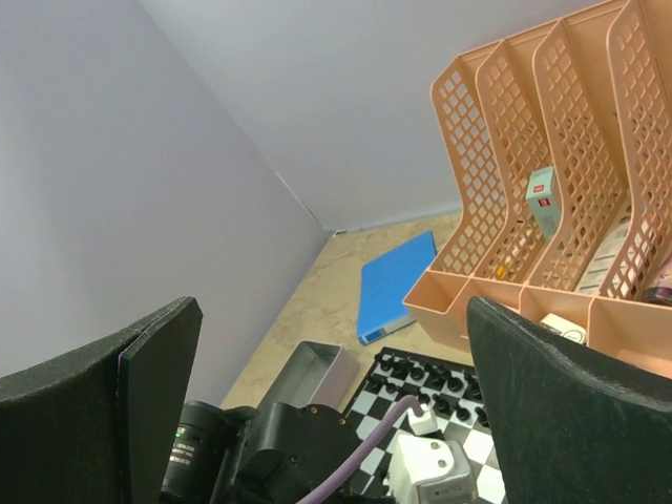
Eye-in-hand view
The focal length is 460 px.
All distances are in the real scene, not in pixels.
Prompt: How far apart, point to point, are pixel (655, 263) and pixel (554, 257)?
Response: 10.7 cm

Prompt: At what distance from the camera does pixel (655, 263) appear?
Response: 51.7 cm

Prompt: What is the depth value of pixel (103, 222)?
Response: 82.4 cm

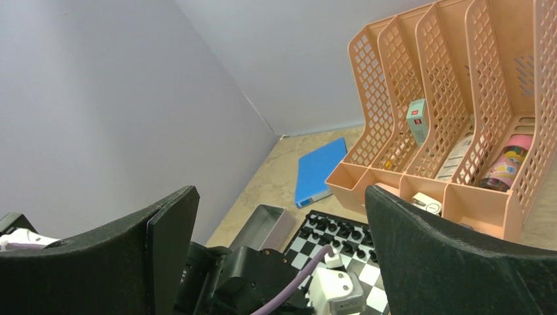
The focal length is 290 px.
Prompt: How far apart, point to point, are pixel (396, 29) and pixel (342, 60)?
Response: 19.9 cm

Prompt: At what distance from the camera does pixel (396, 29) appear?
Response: 57.1 cm

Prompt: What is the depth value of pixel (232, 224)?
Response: 88.4 cm

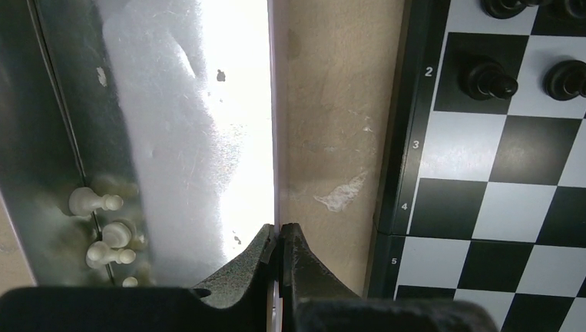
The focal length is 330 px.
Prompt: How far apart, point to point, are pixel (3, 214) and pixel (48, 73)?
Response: 10.3 cm

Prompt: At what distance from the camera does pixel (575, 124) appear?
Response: 13.6 cm

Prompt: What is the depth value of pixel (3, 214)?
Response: 20.0 cm

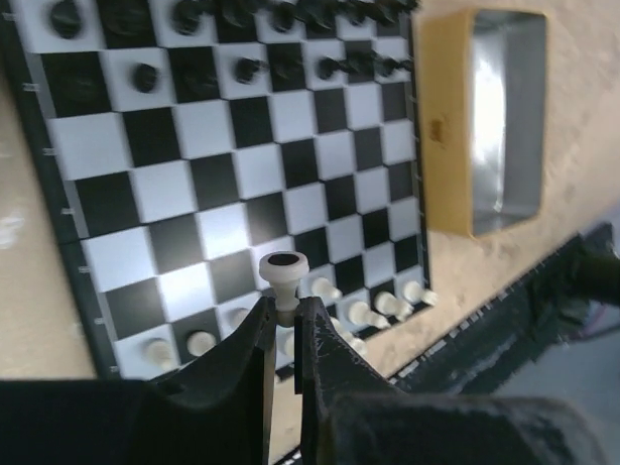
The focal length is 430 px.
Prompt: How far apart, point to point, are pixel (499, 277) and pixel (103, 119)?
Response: 43.1 cm

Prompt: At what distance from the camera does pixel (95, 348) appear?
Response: 24.8 cm

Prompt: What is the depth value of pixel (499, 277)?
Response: 48.9 cm

